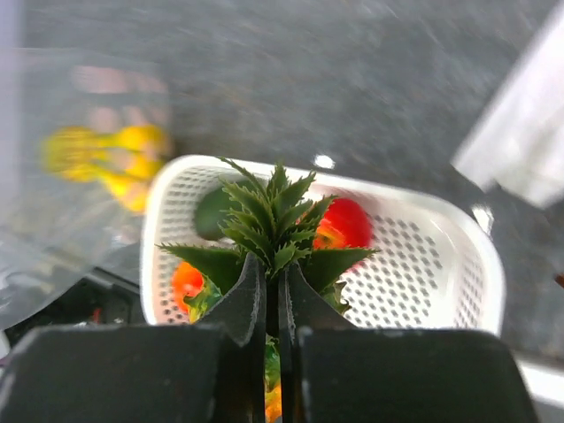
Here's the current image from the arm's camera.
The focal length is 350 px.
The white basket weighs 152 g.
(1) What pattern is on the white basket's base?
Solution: Rows of small holes
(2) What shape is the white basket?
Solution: Rectangular with rounded corners
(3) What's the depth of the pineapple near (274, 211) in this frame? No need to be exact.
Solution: 14 cm
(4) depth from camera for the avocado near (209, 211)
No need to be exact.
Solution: 40 cm
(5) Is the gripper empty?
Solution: No
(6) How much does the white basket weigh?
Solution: The white basket weighs 152 g.
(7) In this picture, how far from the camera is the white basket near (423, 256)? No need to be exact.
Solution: 35 cm
